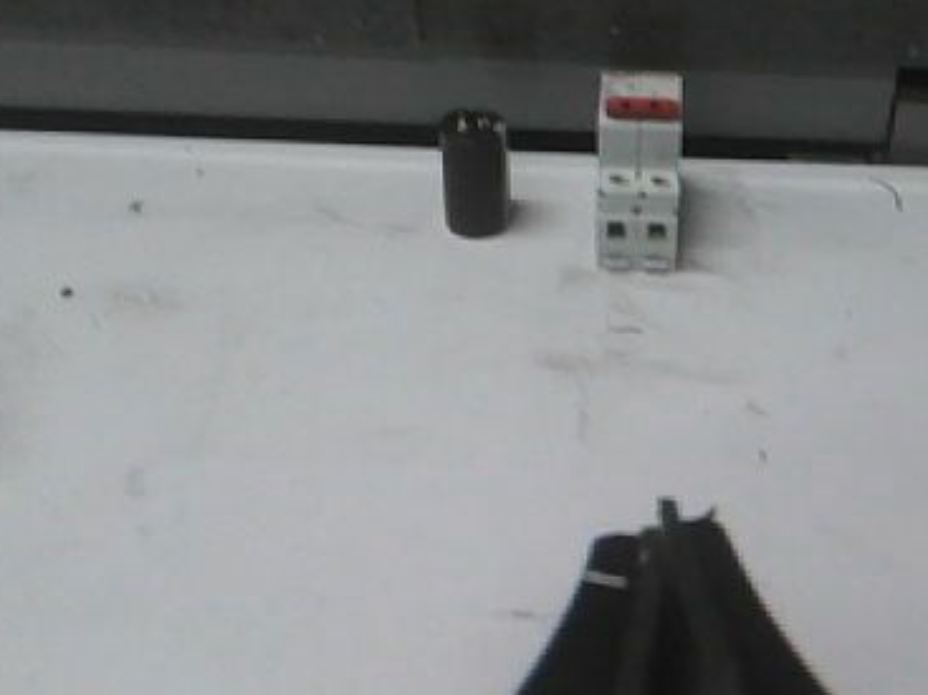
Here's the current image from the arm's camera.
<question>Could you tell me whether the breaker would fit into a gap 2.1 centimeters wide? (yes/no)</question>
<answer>No.</answer>
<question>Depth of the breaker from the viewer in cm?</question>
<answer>52.0</answer>
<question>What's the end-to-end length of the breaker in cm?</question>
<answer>8.5</answer>
